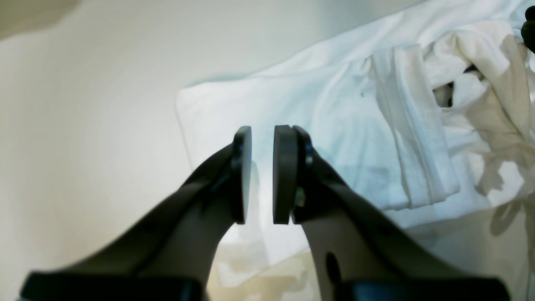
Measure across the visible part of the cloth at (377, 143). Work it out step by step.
Actual size ≈ 19.7 cm
Opposite edges: (344, 33), (403, 226)
Size in pixels = √((403 − 344)² + (226 − 33)²) = 202 px
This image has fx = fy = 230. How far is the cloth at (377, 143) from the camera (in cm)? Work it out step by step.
Depth = focal length × actual size ÷ size in pixels = 230 × 19.7 ÷ 202 = 22.4 cm
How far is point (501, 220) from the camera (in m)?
0.227
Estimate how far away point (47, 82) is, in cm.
20.9
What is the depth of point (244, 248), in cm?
20.5
